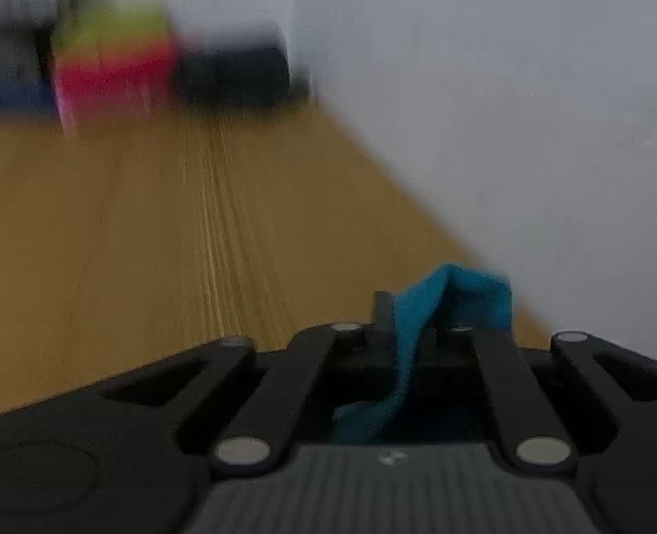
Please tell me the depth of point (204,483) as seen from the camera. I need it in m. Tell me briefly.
Point (204,483) appears at a camera distance of 0.058m.
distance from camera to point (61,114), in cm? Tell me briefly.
The z-distance from the camera to point (61,114) is 71.7cm.
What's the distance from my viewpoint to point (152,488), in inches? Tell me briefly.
The distance between the lens and point (152,488) is 2.2in.
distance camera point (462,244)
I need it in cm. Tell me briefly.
From where the picture was taken, point (462,244) is about 43.9cm away.
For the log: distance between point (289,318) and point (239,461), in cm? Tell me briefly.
Point (289,318) and point (239,461) are 26.9cm apart.
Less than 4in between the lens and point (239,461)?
yes
